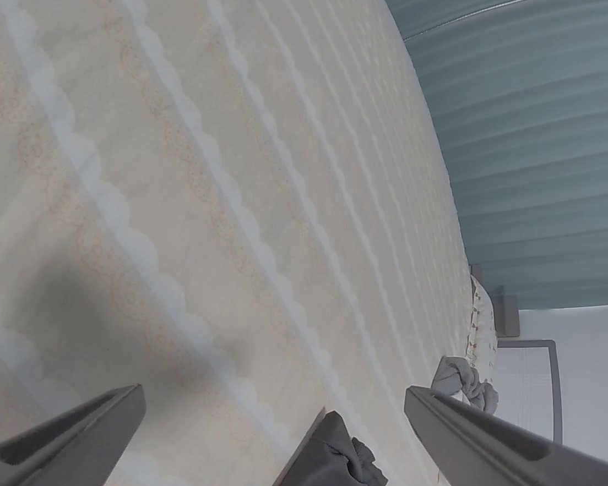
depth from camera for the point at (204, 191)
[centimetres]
It's roughly 17 centimetres from the lens.
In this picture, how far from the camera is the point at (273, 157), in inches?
Roughly 9 inches.
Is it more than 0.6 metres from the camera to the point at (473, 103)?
Yes
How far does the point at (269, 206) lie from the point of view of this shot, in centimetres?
I'd say 22 centimetres.
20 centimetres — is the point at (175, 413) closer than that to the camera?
Yes
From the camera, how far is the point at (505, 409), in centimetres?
109 centimetres.
